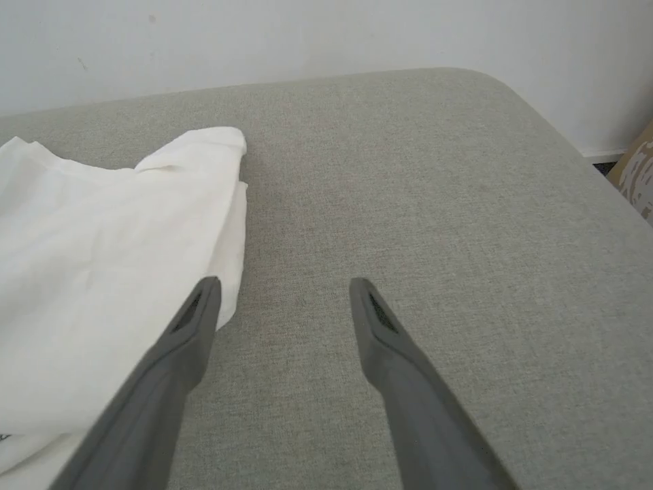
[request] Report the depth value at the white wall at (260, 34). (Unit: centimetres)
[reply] 47.9 centimetres.
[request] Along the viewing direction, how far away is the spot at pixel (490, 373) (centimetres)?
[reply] 19.6 centimetres.
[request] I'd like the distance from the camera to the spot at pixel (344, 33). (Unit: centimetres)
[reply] 50.2 centimetres.
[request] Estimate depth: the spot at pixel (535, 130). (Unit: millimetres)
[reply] 360 millimetres.
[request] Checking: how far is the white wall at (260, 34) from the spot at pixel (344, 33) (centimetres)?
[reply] 12.5 centimetres.
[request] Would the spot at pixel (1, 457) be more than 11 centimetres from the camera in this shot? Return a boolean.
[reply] True
